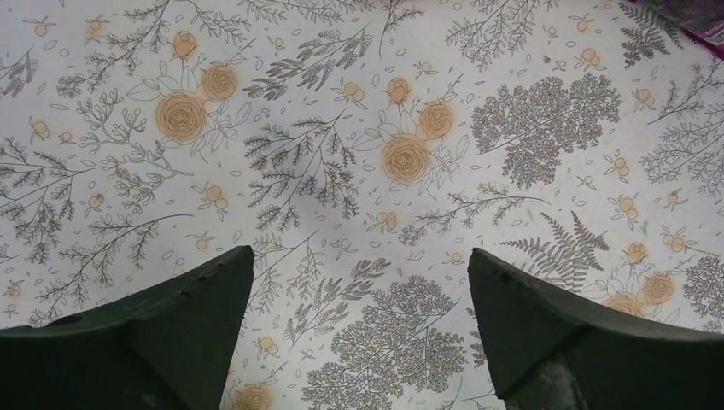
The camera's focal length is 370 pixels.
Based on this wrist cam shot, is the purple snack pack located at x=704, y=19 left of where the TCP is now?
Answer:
no
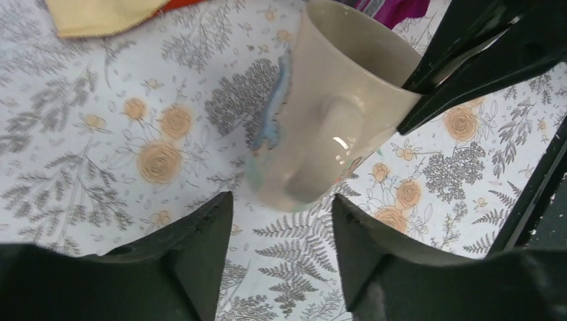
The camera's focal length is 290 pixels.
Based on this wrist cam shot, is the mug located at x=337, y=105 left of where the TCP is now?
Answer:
no
